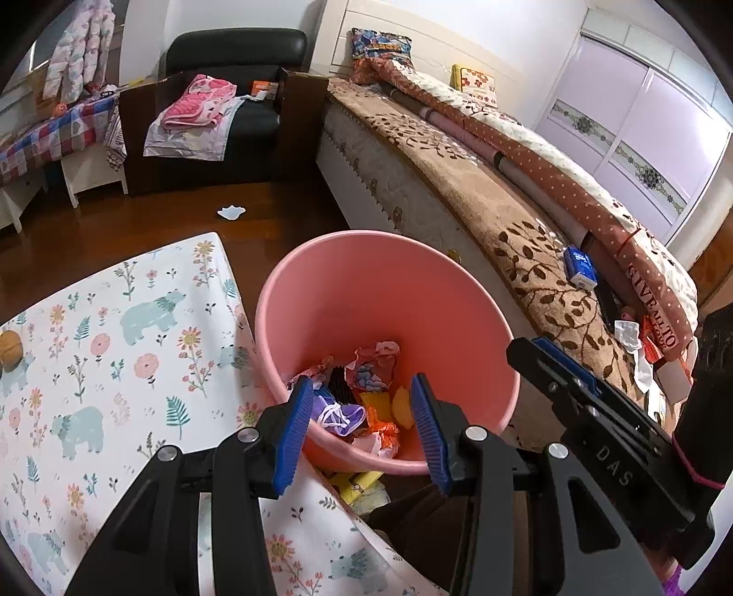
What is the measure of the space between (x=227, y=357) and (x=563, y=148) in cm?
307.5

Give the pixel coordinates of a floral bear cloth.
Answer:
(92, 367)

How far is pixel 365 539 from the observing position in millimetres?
139

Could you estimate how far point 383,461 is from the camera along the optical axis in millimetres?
144

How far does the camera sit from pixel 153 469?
5.4 centimetres

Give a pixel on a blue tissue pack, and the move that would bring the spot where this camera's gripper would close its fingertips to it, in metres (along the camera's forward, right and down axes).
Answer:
[580,266], offset (0.241, 0.366, -0.110)

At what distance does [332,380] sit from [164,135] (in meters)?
1.14

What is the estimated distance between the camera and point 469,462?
2.69 inches

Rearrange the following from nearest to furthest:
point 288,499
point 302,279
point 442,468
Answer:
1. point 442,468
2. point 288,499
3. point 302,279

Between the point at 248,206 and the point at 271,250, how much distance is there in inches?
11.18

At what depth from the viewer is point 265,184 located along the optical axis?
117.3 centimetres

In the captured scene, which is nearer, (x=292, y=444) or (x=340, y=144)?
(x=292, y=444)

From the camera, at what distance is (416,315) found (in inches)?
12.97

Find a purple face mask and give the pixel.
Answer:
[341,415]

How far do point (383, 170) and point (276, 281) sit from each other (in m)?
0.63

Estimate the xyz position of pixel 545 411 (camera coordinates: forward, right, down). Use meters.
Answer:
(0.361, 0.288, 0.159)

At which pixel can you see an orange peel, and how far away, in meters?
[401, 406], 0.351 meters

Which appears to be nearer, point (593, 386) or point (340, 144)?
point (593, 386)

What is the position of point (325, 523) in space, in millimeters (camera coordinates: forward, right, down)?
(138, -24, 132)

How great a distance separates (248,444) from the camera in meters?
0.07

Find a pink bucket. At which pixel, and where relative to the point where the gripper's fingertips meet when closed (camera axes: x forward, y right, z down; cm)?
[321, 284], offset (14.9, -4.2, -6.1)

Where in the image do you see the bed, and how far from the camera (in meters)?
(504, 220), 0.451 meters

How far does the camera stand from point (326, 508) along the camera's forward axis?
5.70 inches
